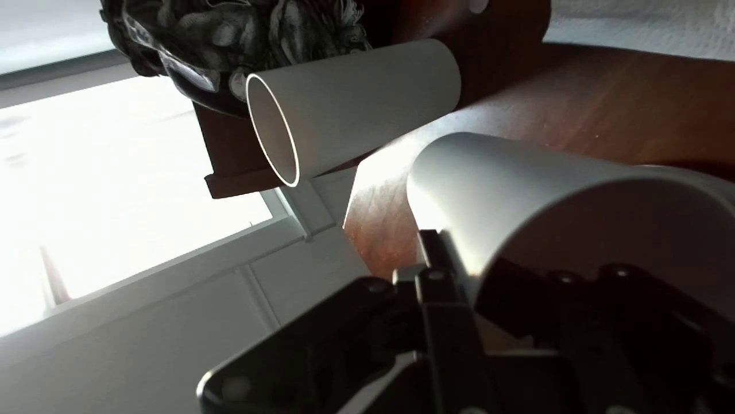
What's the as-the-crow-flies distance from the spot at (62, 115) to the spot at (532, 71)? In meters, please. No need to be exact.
1.6 meters
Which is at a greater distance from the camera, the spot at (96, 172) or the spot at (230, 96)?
the spot at (96, 172)
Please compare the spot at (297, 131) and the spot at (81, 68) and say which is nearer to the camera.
the spot at (297, 131)
